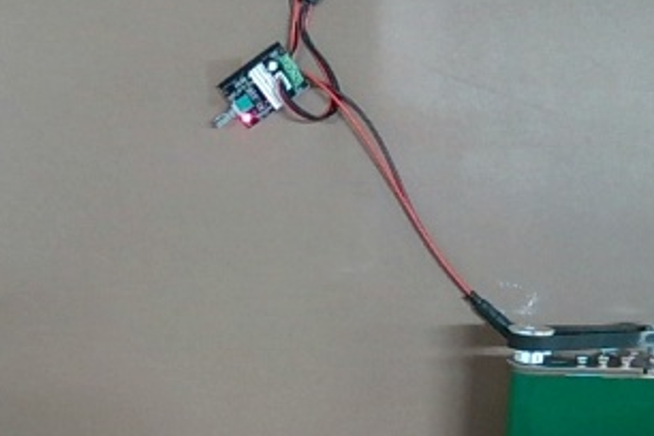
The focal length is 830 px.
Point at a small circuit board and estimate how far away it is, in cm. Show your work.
Location: (259, 88)
Edges: (211, 121), (294, 64)
Size in the image = sqrt((294 - 211)**2 + (121 - 64)**2) = 101 px
Real size ~ 6.6 cm
Distance from the camera = focal length * real size / size in the image = 830 * 6.6 / 101 = 54.2 cm
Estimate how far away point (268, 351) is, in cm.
57.6
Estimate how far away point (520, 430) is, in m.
0.522
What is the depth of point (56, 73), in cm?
54.5
